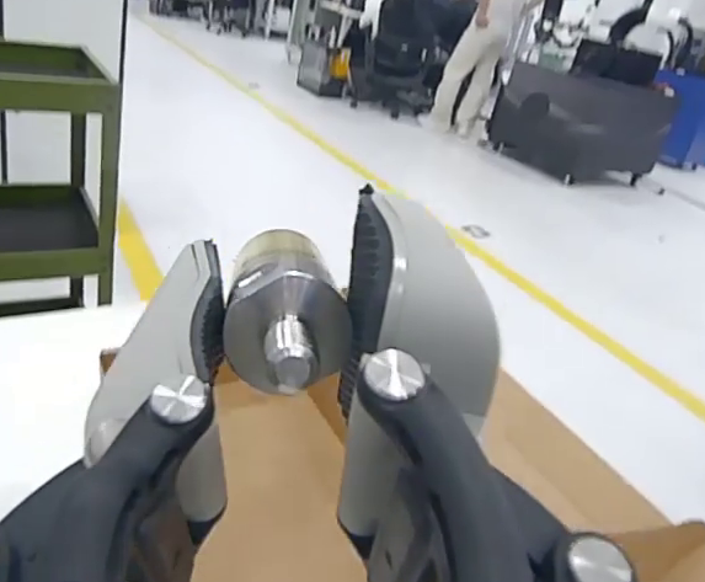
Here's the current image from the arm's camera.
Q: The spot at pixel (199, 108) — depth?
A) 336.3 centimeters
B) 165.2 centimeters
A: A) 336.3 centimeters
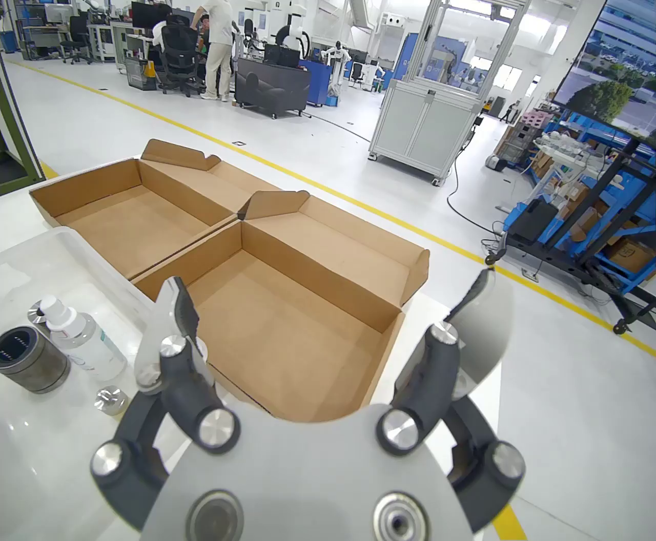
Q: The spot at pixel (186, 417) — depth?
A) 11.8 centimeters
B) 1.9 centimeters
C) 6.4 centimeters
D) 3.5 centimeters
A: C) 6.4 centimeters
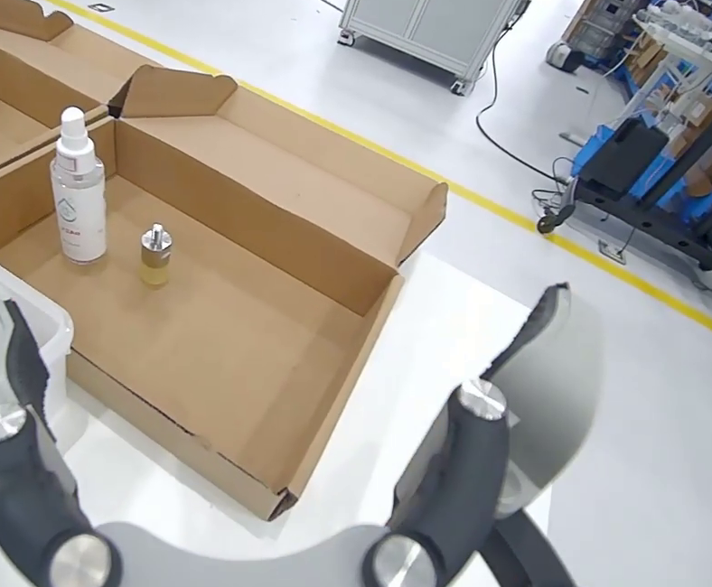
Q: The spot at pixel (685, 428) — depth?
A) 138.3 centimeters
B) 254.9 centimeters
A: A) 138.3 centimeters
